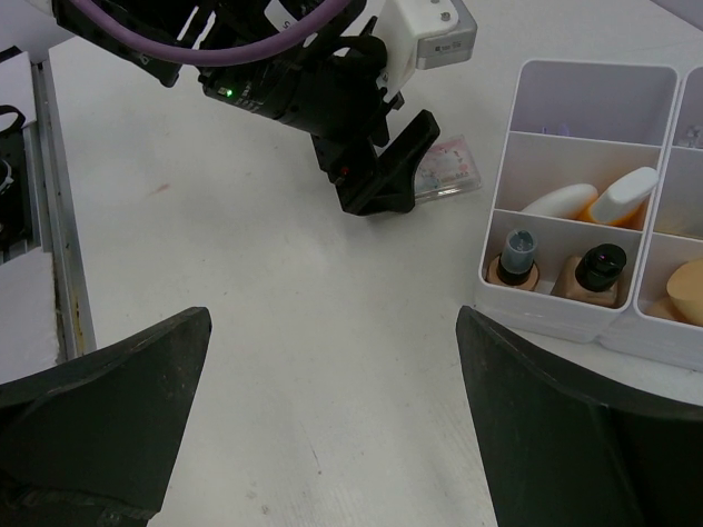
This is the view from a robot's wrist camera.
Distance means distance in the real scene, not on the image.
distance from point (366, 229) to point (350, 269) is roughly 0.045 meters
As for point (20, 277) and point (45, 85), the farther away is point (45, 85).
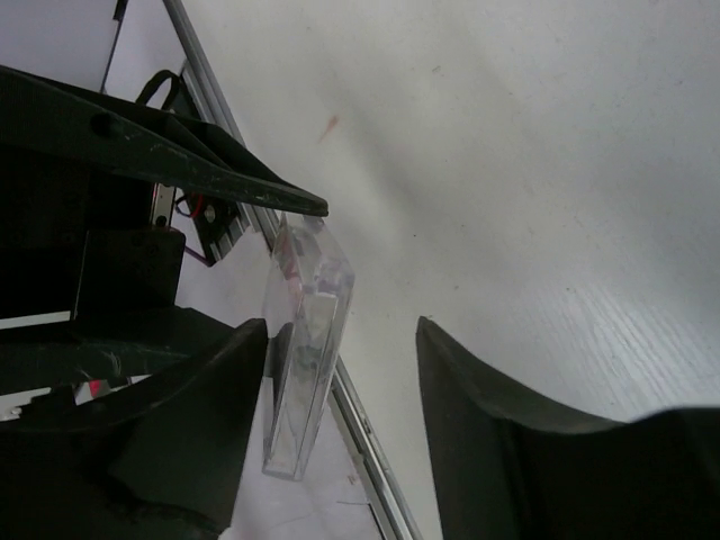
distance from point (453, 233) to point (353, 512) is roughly 0.266 meters
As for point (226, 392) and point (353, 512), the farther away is point (353, 512).
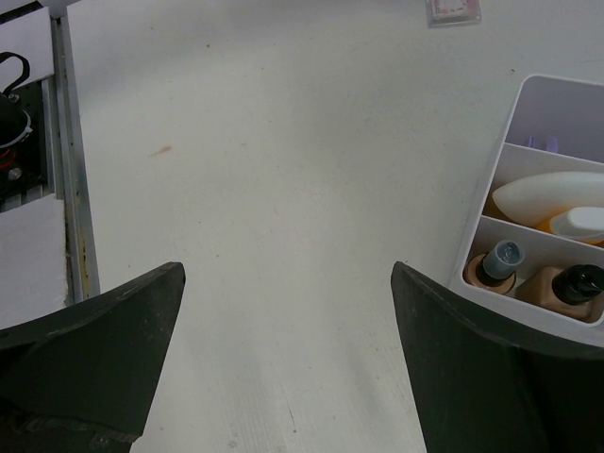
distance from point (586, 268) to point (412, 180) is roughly 0.188 meters
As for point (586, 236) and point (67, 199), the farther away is point (67, 199).
